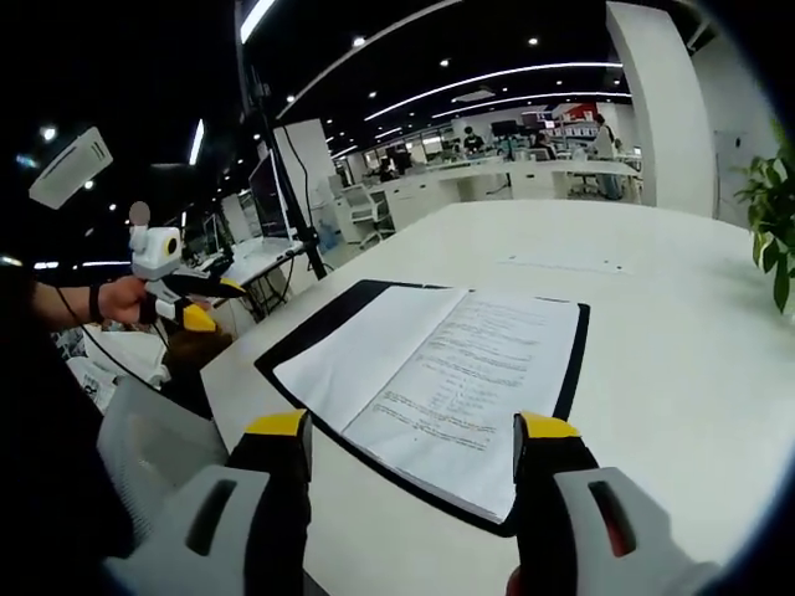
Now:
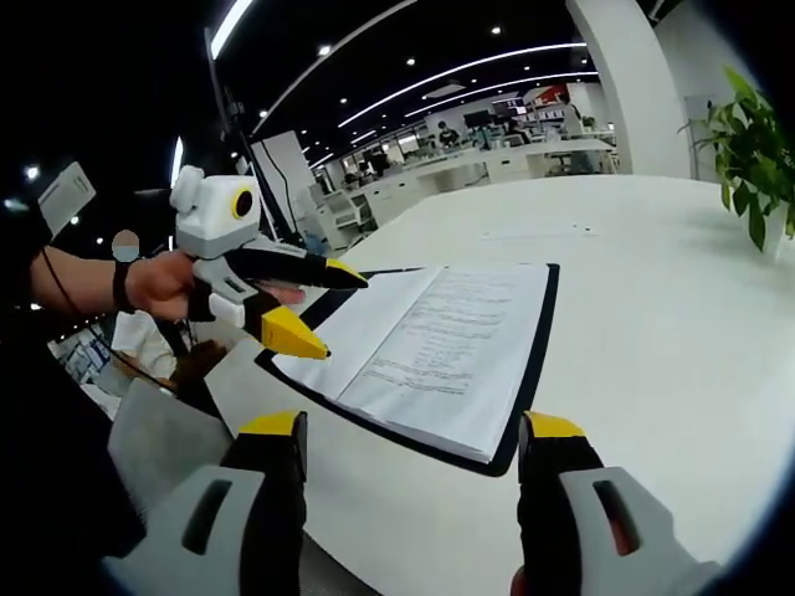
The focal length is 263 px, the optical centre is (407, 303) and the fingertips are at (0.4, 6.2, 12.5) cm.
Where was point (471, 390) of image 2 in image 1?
[492, 447]
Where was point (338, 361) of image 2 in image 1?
[345, 386]
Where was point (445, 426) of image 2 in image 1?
[461, 484]
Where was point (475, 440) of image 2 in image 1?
[489, 502]
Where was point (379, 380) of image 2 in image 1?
[391, 418]
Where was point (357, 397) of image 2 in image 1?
[365, 434]
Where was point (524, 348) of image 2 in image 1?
[550, 402]
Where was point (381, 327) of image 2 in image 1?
[396, 352]
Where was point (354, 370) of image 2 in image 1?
[363, 401]
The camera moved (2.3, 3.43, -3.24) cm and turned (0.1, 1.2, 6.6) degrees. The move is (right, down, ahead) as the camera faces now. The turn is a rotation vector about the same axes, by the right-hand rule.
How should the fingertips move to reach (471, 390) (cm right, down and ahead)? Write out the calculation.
In image 1: (492, 447)
Lens distortion: too large to triangulate
Estimated depth ≈ 22.8 cm
Right of the camera ≈ 5.9 cm
Down from the camera ≈ 8.0 cm
Offset = (right, down, depth) - fingertips = (5.9, 8.0, 22.8) - (0.4, 6.2, 12.5) = (5.5, 1.8, 10.3) cm
Is that point where the fingertips would close? no
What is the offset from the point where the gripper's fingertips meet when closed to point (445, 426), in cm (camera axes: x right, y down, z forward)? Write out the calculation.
In image 1: (461, 484)
Lens distortion: too large to triangulate
Estimated depth ≈ 20.2 cm
Right of the camera ≈ 3.2 cm
Down from the camera ≈ 10.3 cm
Offset = (right, down, depth) - fingertips = (3.2, 10.3, 20.2) - (0.4, 6.2, 12.5) = (2.8, 4.1, 7.7) cm
Is that point where the fingertips would close? no
